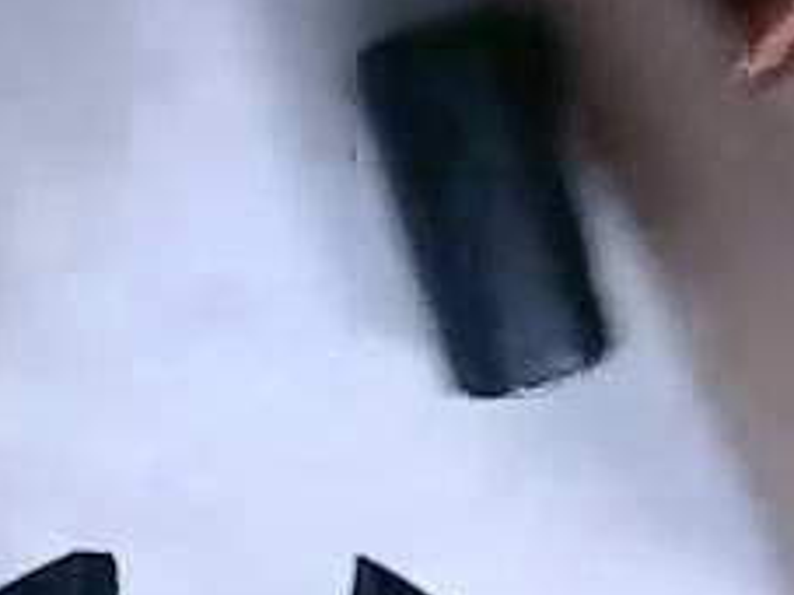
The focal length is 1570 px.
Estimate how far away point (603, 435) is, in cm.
16.6
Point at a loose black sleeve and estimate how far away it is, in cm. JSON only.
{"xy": [477, 197], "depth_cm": 14.4}
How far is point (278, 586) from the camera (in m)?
0.17
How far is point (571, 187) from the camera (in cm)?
14.8
